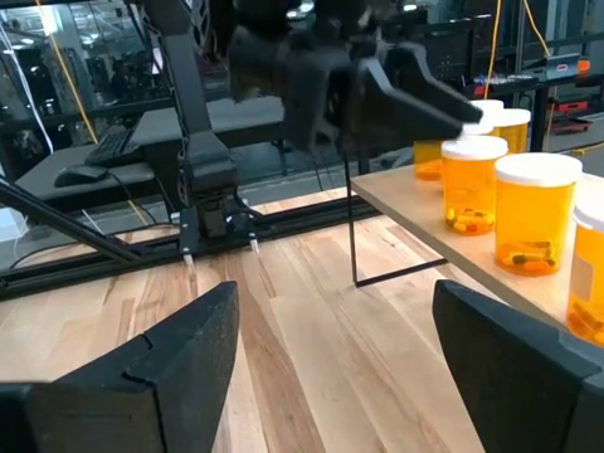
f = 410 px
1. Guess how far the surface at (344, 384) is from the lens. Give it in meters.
Approximately 0.379 meters
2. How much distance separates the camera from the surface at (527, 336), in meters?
Approximately 0.071 meters
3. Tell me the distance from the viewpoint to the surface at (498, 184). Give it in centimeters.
Approximately 24.3 centimeters
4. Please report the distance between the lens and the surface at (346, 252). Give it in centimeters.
Approximately 61.1 centimeters
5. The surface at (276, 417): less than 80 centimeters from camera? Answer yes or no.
Yes
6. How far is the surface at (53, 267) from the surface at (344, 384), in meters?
Approximately 0.522 meters
